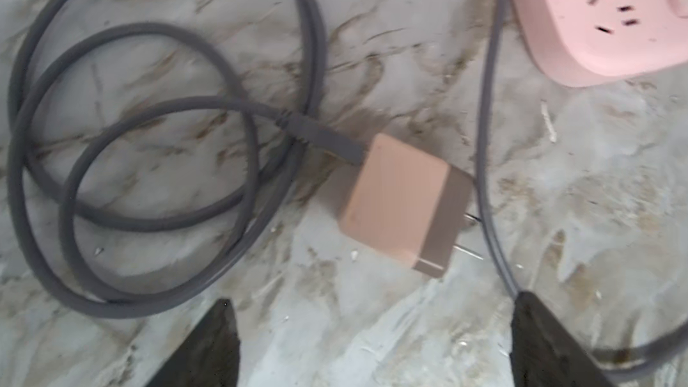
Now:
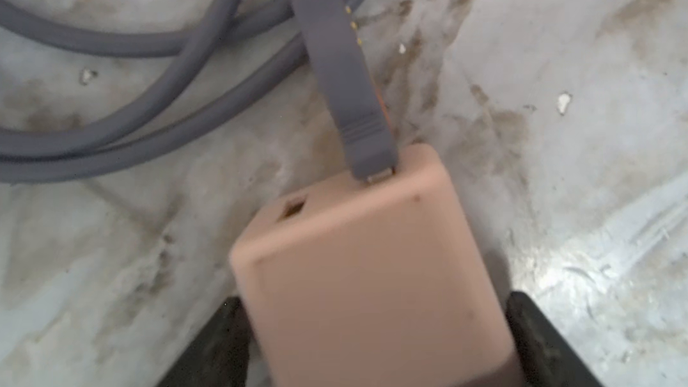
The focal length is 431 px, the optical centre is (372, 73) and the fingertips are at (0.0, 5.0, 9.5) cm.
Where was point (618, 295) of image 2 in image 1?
[388, 363]
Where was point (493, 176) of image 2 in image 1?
[320, 297]
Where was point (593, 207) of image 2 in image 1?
[372, 311]
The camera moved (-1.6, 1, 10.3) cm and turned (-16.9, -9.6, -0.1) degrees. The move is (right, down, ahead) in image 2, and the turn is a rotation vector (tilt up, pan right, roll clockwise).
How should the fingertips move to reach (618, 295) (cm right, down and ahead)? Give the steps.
Match in image 1: (388, 363)
Lens distortion: small
Without the rotation = (388, 363) rotated by (16.9, 9.6, 0.1) degrees = (454, 208)
Shift in x = 454 - 618 = -164 px
Pixels from centre = 454 - 372 = 82 px
Depth = (focal length · move right - pixels from centre · move ahead) / shift = (431 · (-1.6) - 82 · 10.3) / (-164) = (-689.6 - 844.6) / (-164) = -1534.2 / (-164) = 9.4 cm
Right of the camera ≈ 5.4 cm
Down from the camera ≈ 4.5 cm
From the fingertips = (right, down, depth) - fingertips = (5.4, 4.5, 9.4) - (0.0, 5.0, 9.5) = (5.4, -0.5, -0.1) cm
Between the fingers? no
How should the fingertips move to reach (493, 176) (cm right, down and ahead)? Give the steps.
Match in image 1: (320, 297)
Lens distortion: small
Without the rotation = (320, 297) rotated by (16.9, 9.6, 0.1) degrees = (394, 152)
Shift in x = 394 - 493 = -99 px
Pixels from centre = 394 - 372 = 22 px
Depth = (focal length · move right - pixels from centre · move ahead) / shift = (431 · (-1.6) - 22 · 10.3) / (-99) = (-689.6 - 226.6) / (-99) = -916.2 / (-99) = 9.3 cm
Right of the camera = (x - centre x) · depth / focal length = (493 - 372) · 9.3 / 431 = 2.6 cm
Down from the camera = (y - centre y) · depth / focal length = (176 - 73) · 9.3 / 431 = 2.2 cm
From the fingertips = (right, down, depth) - fingertips = (2.6, 2.2, 9.3) - (0.0, 5.0, 9.5) = (2.6, -2.8, -0.2) cm
Between the fingers? no
